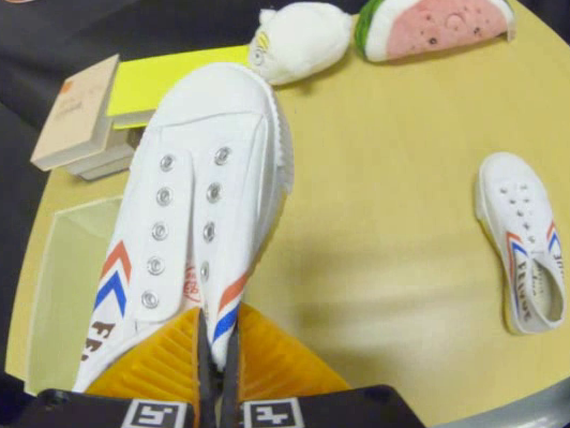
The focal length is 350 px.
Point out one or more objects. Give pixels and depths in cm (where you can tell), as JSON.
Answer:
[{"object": "yellow table", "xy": [401, 222], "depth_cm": 40.8}, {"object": "clear storage box", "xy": [63, 286]}, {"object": "tan cardboard box", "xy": [80, 116], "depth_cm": 50.1}, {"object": "white plush toy", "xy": [301, 41], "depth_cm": 47.9}, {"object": "white canvas shoe", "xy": [192, 211], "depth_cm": 14.2}, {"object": "watermelon-slice plush", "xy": [435, 16], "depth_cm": 40.8}]

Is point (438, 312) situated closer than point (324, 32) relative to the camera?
Yes

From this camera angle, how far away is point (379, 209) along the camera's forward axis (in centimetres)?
42.4

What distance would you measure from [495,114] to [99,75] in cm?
70.9

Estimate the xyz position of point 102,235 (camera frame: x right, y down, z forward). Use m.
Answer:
(-0.231, 0.038, 0.401)

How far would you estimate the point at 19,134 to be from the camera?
0.768 meters

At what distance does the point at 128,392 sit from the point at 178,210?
0.287 feet

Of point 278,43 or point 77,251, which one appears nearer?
point 77,251

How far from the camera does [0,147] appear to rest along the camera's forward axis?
0.712 meters

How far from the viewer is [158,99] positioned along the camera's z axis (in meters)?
0.497

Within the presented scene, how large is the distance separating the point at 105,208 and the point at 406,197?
1.177 ft

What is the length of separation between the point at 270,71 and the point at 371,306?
0.442 meters

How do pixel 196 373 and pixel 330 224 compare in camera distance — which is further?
pixel 330 224

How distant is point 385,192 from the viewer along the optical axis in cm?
43.2

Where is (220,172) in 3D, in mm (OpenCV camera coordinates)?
(-27, -20, 140)

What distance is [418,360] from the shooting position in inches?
12.07

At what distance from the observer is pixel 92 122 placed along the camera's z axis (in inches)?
18.83

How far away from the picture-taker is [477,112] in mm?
432
